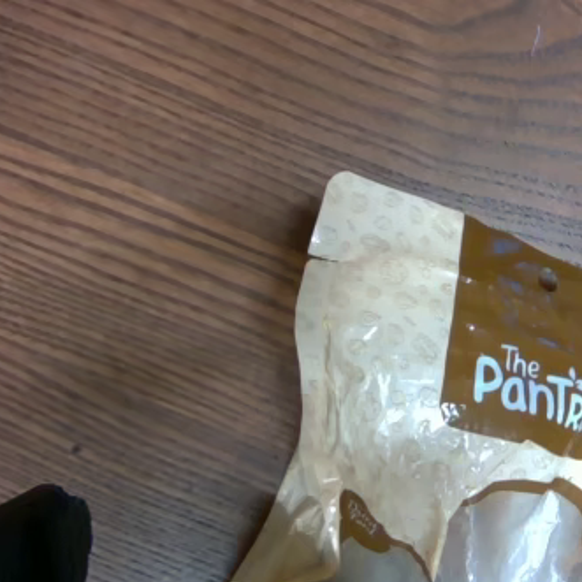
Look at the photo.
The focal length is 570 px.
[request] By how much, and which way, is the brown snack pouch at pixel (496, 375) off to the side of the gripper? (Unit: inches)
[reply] Right 1.6 inches.
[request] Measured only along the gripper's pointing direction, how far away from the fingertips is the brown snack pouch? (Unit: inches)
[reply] 2.5 inches.
